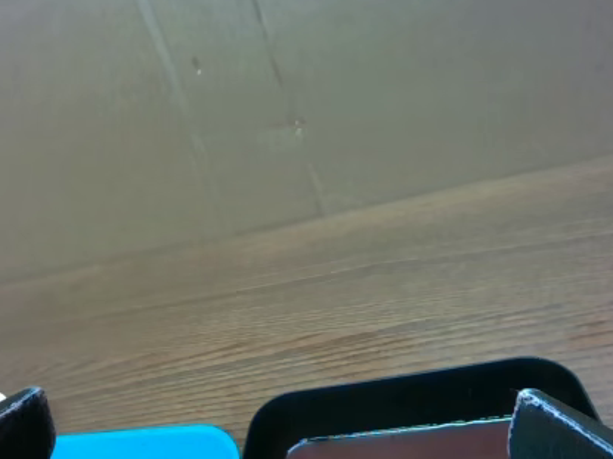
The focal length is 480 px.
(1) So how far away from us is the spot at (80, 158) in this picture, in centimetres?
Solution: 70.0 cm
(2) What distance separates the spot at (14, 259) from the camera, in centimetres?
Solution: 82.1 cm
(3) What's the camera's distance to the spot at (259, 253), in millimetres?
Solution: 617 mm
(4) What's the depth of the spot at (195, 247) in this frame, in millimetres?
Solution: 701 mm
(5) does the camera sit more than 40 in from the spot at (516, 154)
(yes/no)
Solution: no
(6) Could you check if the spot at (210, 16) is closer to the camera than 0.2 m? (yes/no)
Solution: no
